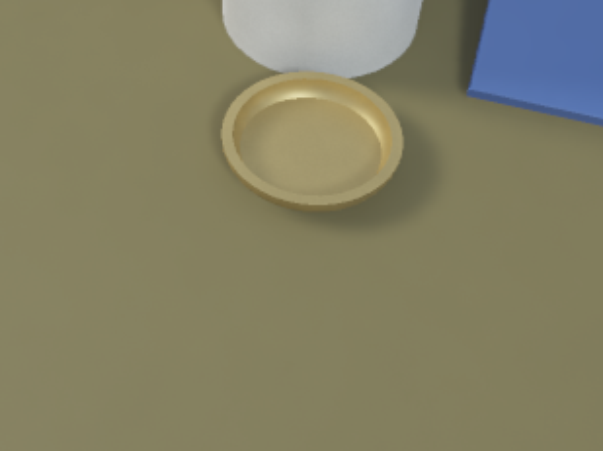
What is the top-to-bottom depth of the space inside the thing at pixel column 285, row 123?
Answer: About 0.2 inches
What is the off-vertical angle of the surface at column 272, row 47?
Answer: About 0 degrees
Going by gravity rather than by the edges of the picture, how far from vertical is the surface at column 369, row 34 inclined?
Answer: About 0 degrees
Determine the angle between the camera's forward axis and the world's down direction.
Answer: About 37 degrees
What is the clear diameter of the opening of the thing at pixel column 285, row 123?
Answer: About 1.8 inches
